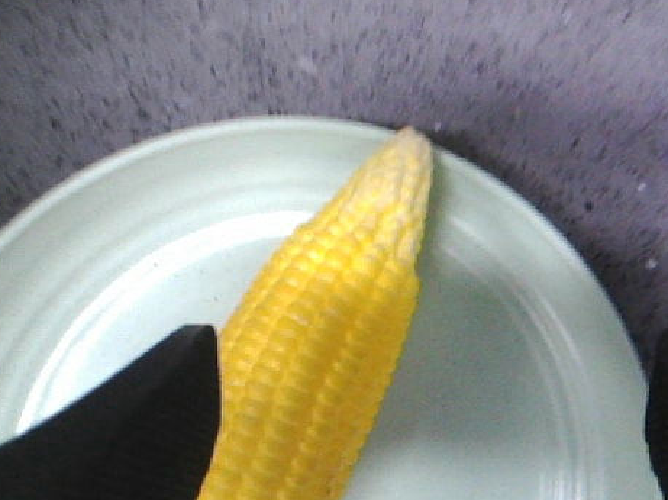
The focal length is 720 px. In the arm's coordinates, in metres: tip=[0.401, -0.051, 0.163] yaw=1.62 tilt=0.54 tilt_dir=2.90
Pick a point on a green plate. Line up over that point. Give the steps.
Green plate: pixel (504, 458)
Spot straight below the gripper: (397, 354)
Error right in the picture ≈ 0.035 m
Error up in the picture ≈ -0.030 m
Picture right, in the arm's axes = (cos(yaw), sin(yaw)) = (cos(1.62), sin(1.62)) = (-0.049, 0.999)
Picture up, in the arm's axes = (-sin(yaw), cos(yaw)) = (-0.999, -0.049)
Move = error right × picture right + error up × picture up = 0.035 × (-0.049, 0.999) + (-0.030) × (-0.999, -0.049) = (0.028, 0.036) m
Goal = tip + move = (0.401, -0.051) + (0.028, 0.036) = (0.429, -0.015) m
Length of the move = √(0.028² + 0.036²) = 0.046 m
Lined up already (within 0.02 m)? 0.046 ≥ 0.02, so no
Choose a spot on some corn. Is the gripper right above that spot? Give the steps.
Corn: pixel (312, 342)
Spot straight below the gripper: (397, 354)
Error right in the picture ≈ -0.021 m
Error up in the picture ≈ 0.003 m
Picture right, in the arm's axes = (cos(yaw), sin(yaw)) = (cos(1.62), sin(1.62)) = (-0.049, 0.999)
Picture up, in the arm's axes = (-sin(yaw), cos(yaw)) = (-0.999, -0.049)
Move = error right × picture right + error up × picture up = -0.021 × (-0.049, 0.999) + 0.003 × (-0.999, -0.049) = (-0.002, -0.021) m
Goal = tip + move = (0.401, -0.051) + (-0.002, -0.021) = (0.399, -0.072) m
Length of the move = √((-0.002)² + (-0.021)²) = 0.021 m
Lined up (within 0.02 m)? 0.021 ≥ 0.02, so no
